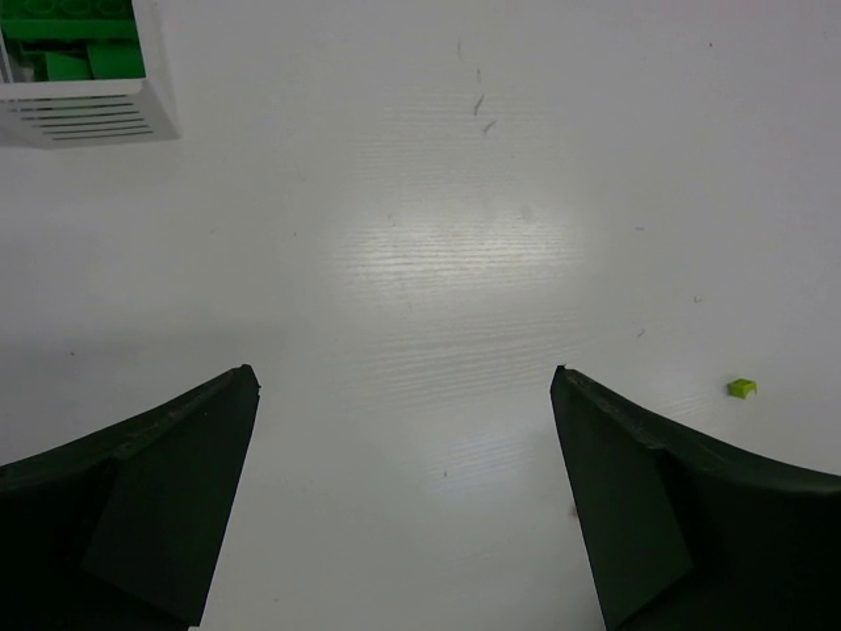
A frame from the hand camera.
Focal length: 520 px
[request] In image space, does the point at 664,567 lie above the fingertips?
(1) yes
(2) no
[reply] 2
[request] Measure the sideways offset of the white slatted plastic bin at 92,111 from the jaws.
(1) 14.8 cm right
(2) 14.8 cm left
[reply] 2
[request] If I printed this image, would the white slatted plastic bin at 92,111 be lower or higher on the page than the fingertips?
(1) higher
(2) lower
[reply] 1
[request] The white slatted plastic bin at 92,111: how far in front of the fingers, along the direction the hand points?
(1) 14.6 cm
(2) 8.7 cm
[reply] 1
